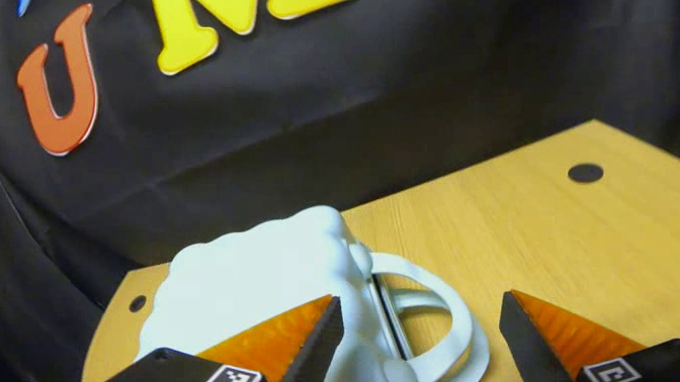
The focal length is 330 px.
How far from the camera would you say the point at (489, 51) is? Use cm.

37.1 cm

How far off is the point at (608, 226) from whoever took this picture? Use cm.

25.3 cm

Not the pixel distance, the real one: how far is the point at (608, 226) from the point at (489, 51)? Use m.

0.312 m

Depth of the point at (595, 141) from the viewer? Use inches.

14.5 in

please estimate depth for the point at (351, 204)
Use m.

0.527 m

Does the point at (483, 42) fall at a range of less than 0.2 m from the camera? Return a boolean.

False

